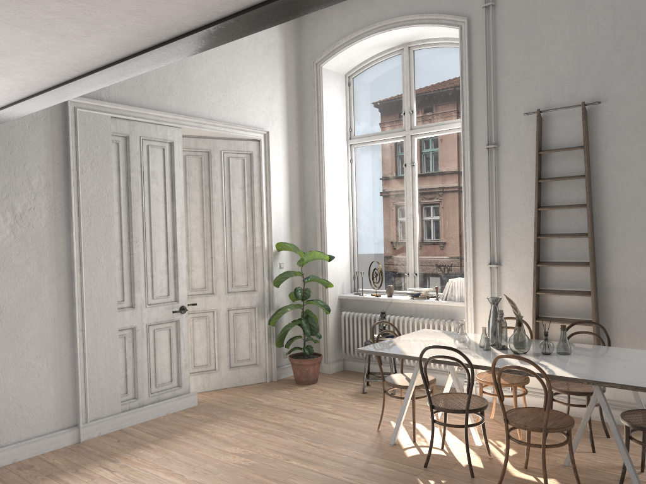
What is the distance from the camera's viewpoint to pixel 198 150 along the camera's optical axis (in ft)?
20.1

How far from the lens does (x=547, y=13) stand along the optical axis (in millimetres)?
5081

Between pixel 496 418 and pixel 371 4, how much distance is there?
15.0ft

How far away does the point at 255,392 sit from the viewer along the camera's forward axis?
6.11m

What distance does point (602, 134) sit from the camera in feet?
15.8

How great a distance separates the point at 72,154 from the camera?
15.5 ft

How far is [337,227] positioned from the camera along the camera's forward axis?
6.96 meters

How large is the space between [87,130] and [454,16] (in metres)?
3.68

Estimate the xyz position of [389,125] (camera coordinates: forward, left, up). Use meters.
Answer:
(6.78, -0.81, 1.47)

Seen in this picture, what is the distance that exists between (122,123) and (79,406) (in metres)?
2.52

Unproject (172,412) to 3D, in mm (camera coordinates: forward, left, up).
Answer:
(5465, 1470, -1620)

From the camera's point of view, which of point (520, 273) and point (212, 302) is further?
point (212, 302)

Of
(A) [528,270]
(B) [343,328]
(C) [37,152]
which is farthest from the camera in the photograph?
(B) [343,328]

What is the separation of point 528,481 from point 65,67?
3.70 m

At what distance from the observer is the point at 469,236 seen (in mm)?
5630

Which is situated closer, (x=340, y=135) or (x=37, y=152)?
(x=37, y=152)

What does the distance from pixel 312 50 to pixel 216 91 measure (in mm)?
1532

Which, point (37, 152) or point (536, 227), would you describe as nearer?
point (37, 152)

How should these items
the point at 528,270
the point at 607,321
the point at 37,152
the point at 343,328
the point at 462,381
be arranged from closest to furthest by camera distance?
the point at 37,152, the point at 607,321, the point at 528,270, the point at 462,381, the point at 343,328

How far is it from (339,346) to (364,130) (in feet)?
8.94

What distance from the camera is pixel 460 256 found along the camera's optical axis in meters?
6.25

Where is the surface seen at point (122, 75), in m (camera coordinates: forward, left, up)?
(2.52, 0.90, 0.77)

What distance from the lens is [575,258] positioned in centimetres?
500
